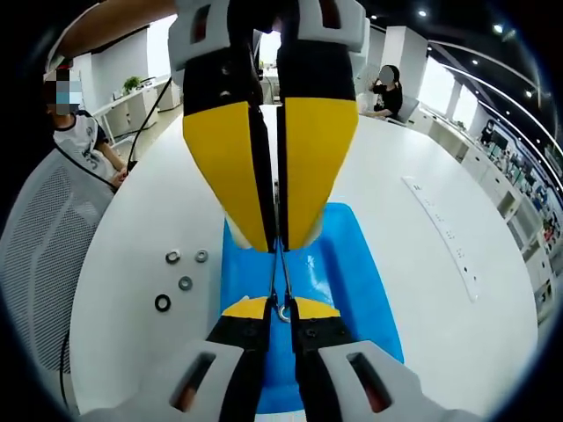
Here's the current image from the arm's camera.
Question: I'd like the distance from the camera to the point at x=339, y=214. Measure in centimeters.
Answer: 18.3 centimeters

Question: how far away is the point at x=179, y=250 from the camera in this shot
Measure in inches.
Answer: 7.3 inches

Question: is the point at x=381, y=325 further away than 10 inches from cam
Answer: no

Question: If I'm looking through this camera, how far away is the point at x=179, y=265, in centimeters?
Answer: 17.3 centimeters

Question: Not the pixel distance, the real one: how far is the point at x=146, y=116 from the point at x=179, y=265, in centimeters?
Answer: 338.3 centimeters

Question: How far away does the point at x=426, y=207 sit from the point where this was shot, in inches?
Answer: 11.0 inches

